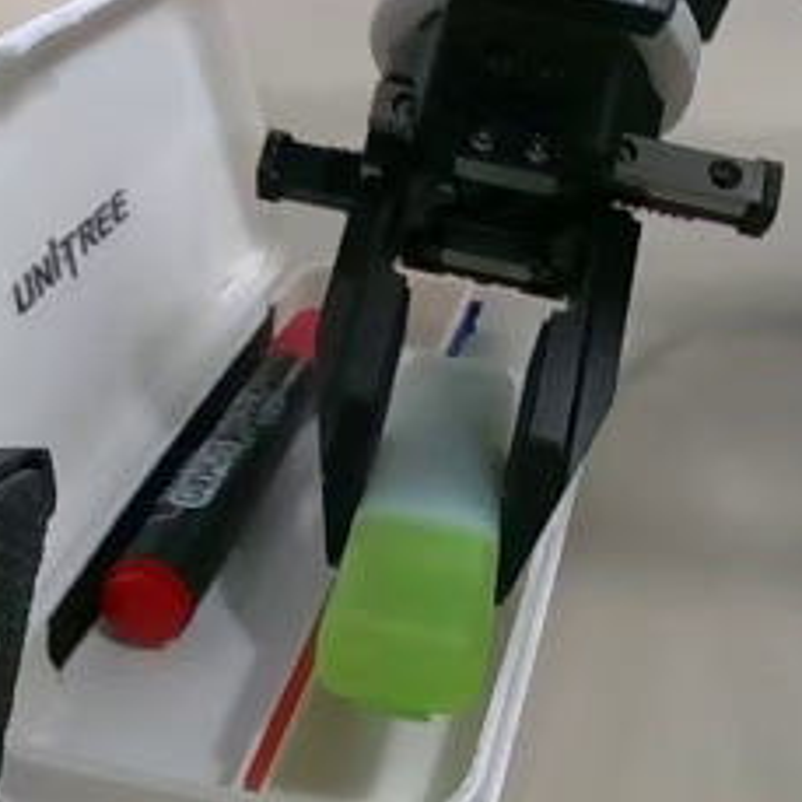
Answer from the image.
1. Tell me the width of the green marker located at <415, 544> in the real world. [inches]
1.0 inches or so.
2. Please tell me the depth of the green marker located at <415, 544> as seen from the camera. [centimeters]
Around 22.9 centimeters.
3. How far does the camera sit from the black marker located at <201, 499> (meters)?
The camera is 0.252 meters from the black marker located at <201, 499>.
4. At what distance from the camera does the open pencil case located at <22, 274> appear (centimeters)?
The camera is 23.8 centimeters from the open pencil case located at <22, 274>.
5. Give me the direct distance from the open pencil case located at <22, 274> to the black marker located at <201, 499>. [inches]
2.0 inches or so.
